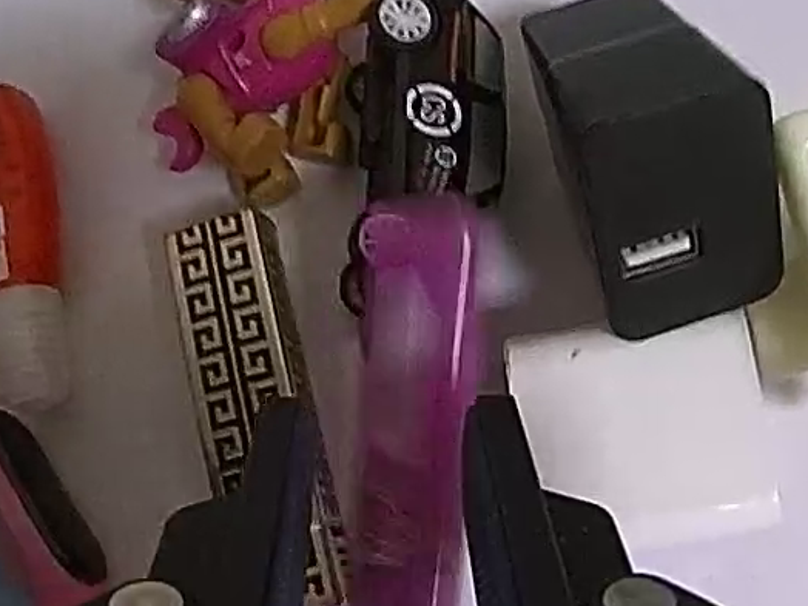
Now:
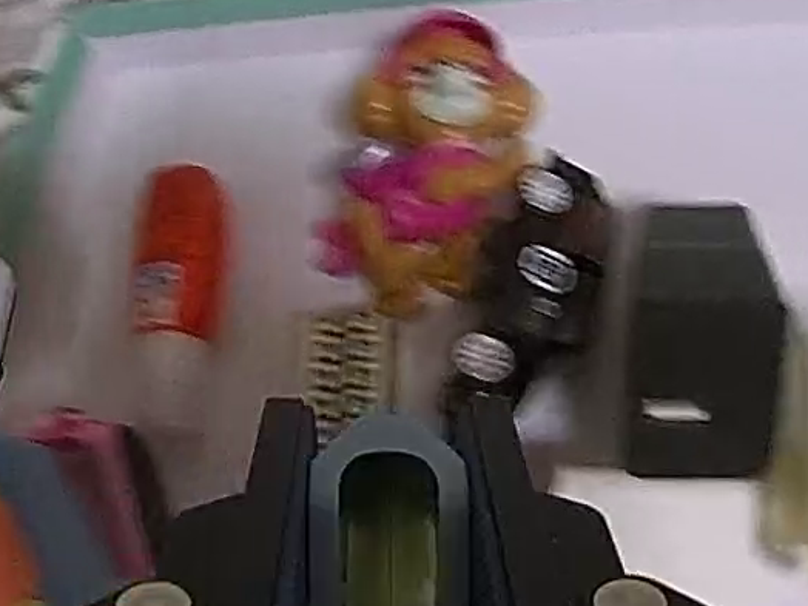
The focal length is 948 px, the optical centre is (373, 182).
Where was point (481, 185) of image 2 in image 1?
[327, 26]
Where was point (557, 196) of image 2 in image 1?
[419, 21]
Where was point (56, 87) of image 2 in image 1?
out of view
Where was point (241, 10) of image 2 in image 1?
out of view
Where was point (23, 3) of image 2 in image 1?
out of view
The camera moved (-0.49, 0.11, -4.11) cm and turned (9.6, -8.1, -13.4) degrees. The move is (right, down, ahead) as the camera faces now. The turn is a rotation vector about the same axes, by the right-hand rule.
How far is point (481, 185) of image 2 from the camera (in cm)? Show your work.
In image 1: (327, 26)
Lens distortion: small
With the camera's turn undone = (327, 26) rotated by (-9.6, 8.1, 13.4) degrees = (479, 194)
Shift in y = 194 - 185 = 9 px, too small to triangulate
Depth ≈ 22.6 cm
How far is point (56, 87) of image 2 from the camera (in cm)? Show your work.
In image 1: out of view, so can't triangulate
Depth ≈ 28.9 cm
